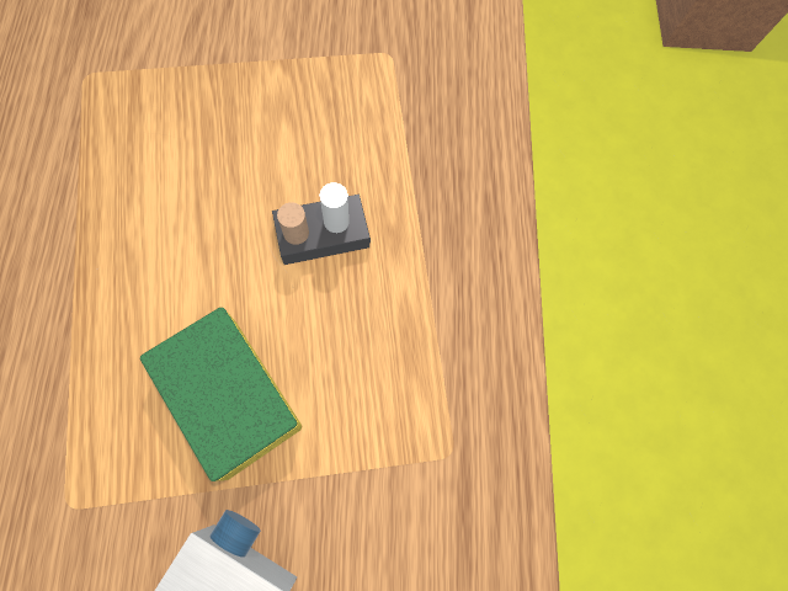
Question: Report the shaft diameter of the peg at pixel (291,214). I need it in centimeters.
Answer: 2cm

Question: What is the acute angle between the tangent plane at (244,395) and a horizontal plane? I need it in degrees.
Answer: 0 degrees

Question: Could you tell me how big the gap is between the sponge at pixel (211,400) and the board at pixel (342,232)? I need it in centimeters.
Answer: 6cm

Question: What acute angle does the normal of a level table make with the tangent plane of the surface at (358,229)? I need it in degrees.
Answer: 90 degrees

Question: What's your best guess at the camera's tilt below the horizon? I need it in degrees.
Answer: 72 degrees

